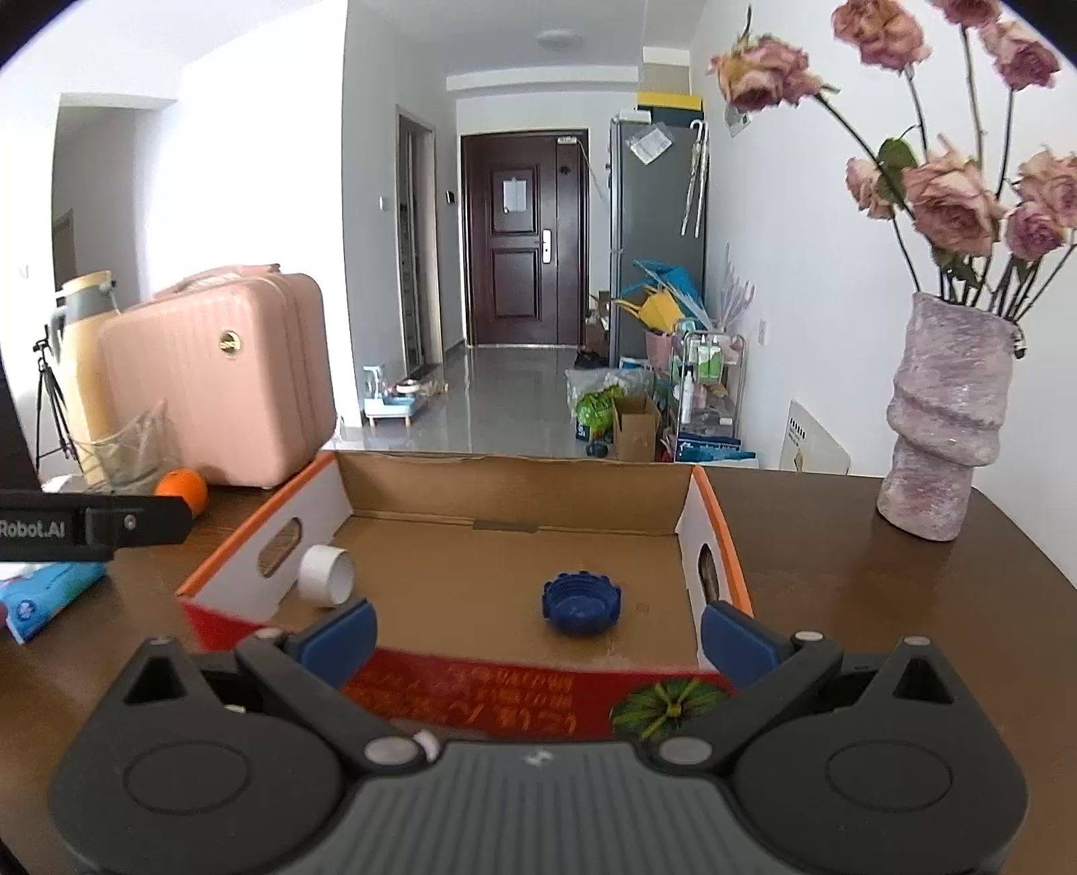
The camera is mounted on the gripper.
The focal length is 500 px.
> Tell me how wide the blue cap located at column 581, row 604 is. (in inches) Digits only.
2.1
> Which is nearer to us in this shot, the cardboard box located at column 519, row 488 or the fridge located at column 657, row 236?
cardboard box
